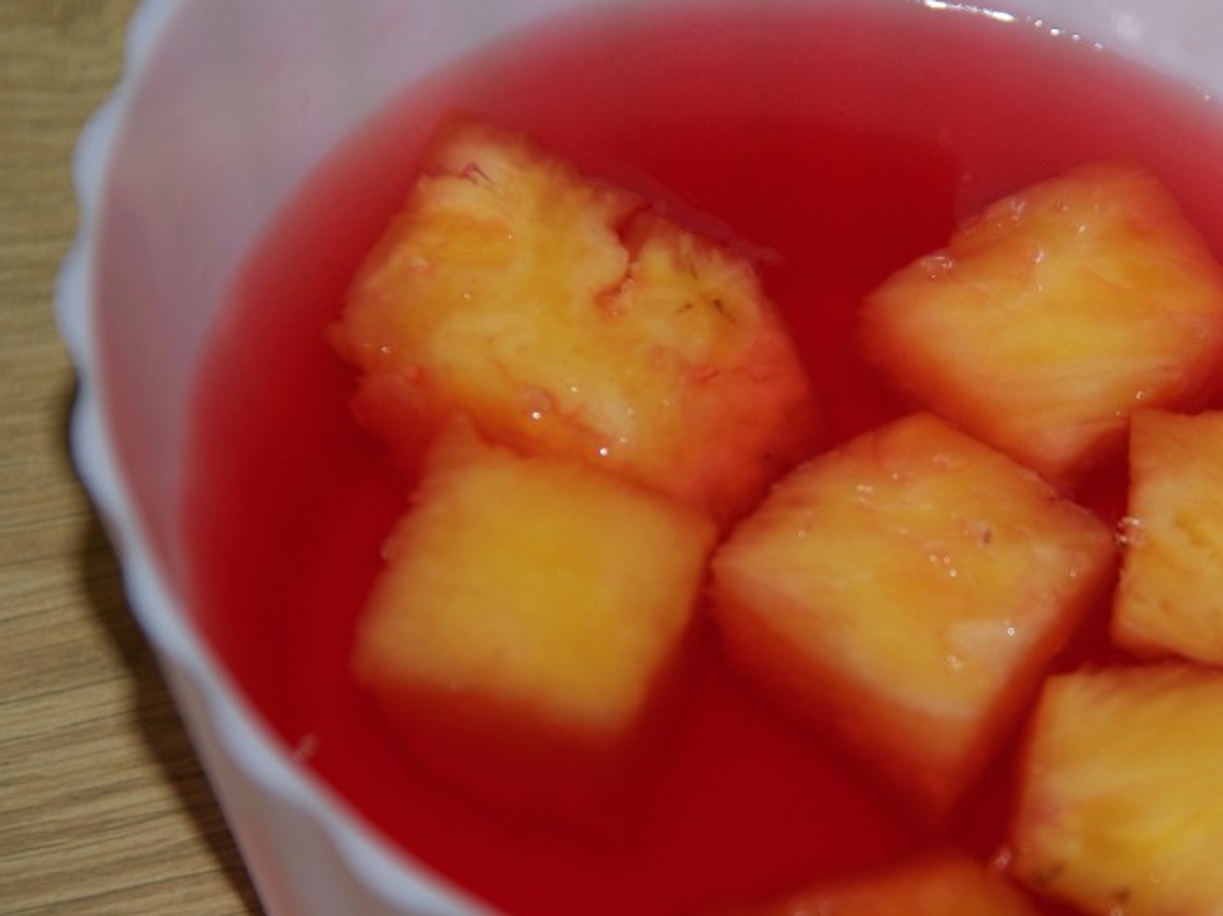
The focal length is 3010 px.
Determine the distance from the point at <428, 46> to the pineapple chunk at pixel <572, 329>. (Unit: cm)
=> 2.8 cm
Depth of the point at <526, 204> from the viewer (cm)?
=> 20.6 cm
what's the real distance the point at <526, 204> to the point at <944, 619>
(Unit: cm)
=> 4.2 cm
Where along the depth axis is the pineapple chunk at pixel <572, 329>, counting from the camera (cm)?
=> 20.2 cm
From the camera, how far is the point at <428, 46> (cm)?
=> 21.7 cm
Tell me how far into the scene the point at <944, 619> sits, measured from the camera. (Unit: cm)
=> 19.1 cm
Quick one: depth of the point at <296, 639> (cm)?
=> 19.7 cm
